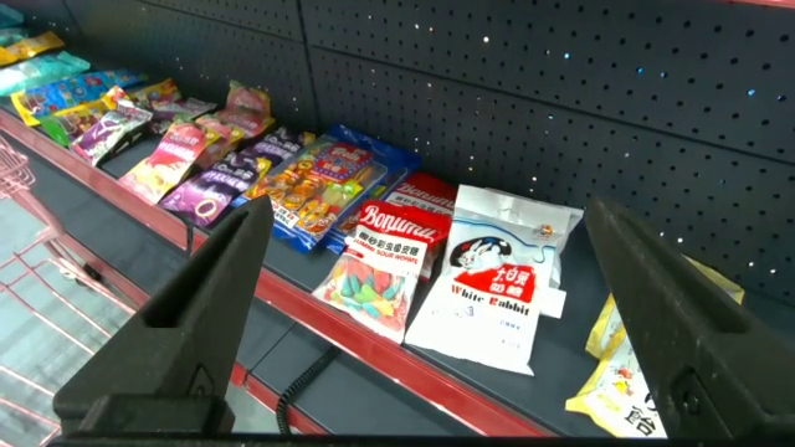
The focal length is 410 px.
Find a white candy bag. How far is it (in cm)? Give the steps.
Position in the image: (490, 296)
Edges: (443, 263), (560, 297)
Apparent span = √((560 − 443)² + (297 − 263)²) = 122 px
Actual span ≈ 13.7 cm
Depth = focal length × actual span ÷ apparent span = 410 × 13.7 ÷ 122 = 46.0 cm
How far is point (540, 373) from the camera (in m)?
0.433
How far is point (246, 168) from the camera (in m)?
0.678
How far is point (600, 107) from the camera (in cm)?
47.5
